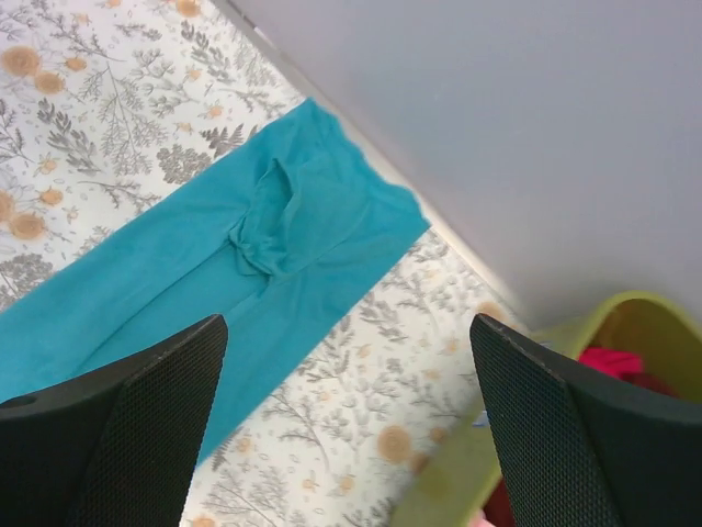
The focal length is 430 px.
- the spot at pixel 104,184 to the spot at pixel 106,331 dist (mm): 166
- camera-to-spot at pixel 552,183 distance (mm): 441
- the spot at pixel 104,184 camera depth (mm): 477
- camera depth of the spot at pixel 88,171 (mm): 476
